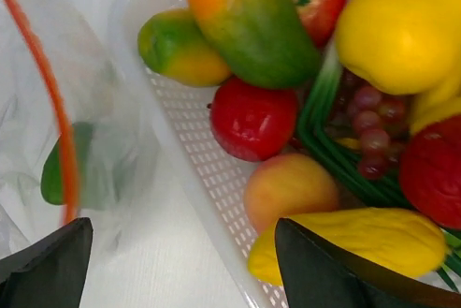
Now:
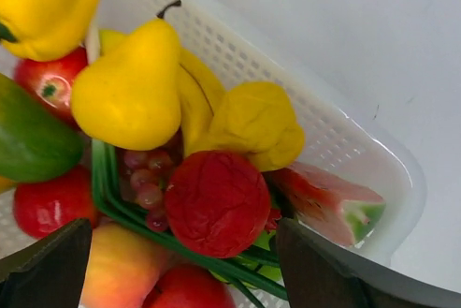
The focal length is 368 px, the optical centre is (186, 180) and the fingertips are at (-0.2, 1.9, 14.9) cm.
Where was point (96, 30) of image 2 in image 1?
out of view
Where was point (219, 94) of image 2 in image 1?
out of view
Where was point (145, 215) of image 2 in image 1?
[352, 158]
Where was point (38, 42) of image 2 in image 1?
out of view
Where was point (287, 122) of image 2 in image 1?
out of view
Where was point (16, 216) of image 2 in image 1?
[212, 115]
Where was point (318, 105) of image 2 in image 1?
out of view
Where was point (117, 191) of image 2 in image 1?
[323, 125]
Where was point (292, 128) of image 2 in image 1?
out of view
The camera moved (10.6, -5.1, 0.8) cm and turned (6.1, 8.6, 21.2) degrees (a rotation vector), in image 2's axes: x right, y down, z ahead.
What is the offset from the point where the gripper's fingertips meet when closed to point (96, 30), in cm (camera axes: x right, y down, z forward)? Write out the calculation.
In image 1: out of view, so can't triangulate
Estimated depth ≈ 28.3 cm
Right of the camera = (x − centre x) × depth / focal length = (96 − 186) × 28.3 / 368 = -6.9 cm
Down from the camera = (y − centre y) × depth / focal length = (30 − 180) × 28.3 / 368 = -11.5 cm
Offset = (right, down, depth) − fingertips = (-6.9, -11.5, 28.3) − (-0.2, 1.9, 14.9) = (-6.7, -13.4, 13.4) cm
Would the fingertips close on that exact spot? no
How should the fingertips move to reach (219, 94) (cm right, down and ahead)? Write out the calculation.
In image 1: out of view, so can't triangulate
Estimated depth ≈ 28.6 cm
Right of the camera = (x − centre x) × depth / focal length = (219 − 186) × 28.6 / 368 = 2.6 cm
Down from the camera = (y − centre y) × depth / focal length = (94 − 180) × 28.6 / 368 = -6.7 cm
Offset = (right, down, depth) − fingertips = (2.6, -6.7, 28.6) − (-0.2, 1.9, 14.9) = (2.8, -8.6, 13.7) cm
Would the fingertips close on that exact spot? no
